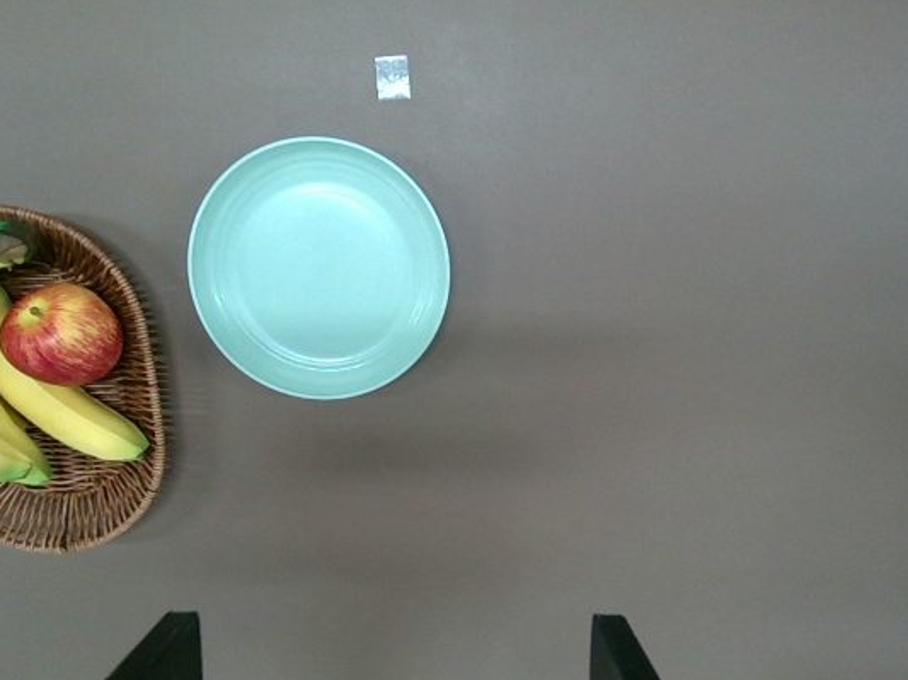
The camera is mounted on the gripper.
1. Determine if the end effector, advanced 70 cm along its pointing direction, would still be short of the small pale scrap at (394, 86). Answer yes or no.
no
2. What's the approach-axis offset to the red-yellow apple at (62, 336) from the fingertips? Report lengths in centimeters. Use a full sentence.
The red-yellow apple at (62, 336) lies ahead of the gripper tips, along the gripper axis, by 30.0 cm.
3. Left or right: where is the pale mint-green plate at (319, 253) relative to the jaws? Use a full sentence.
Compared with the jaws, the pale mint-green plate at (319, 253) is off to the left.
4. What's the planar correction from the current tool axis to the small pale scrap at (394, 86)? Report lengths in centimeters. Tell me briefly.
It's 2.4 cm to the left and 25.0 cm up.
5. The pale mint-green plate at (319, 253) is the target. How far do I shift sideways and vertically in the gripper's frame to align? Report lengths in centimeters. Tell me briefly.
It's 8.4 cm to the left and 12.9 cm up.
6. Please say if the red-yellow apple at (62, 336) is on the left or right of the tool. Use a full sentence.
For alignment with the red-yellow apple at (62, 336), the direction of travel is left.
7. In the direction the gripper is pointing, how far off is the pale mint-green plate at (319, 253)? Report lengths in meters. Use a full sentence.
The forward offset of the pale mint-green plate at (319, 253) from the gripper's fingertips along the tool axis is 0.365 m.
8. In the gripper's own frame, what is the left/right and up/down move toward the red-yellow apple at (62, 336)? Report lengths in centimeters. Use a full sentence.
The gripper should go 25.4 cm to the left and 6.6 cm up.
